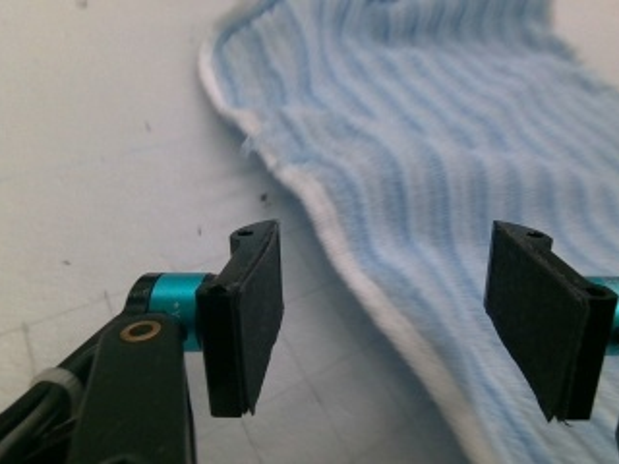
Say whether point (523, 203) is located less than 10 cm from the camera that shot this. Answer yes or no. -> no
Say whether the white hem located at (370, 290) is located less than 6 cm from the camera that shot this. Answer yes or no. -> no
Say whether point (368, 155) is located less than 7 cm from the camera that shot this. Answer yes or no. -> no
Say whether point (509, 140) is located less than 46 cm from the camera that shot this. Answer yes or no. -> yes
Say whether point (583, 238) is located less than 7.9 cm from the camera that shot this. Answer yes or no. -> no
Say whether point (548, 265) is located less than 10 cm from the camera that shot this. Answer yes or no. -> yes
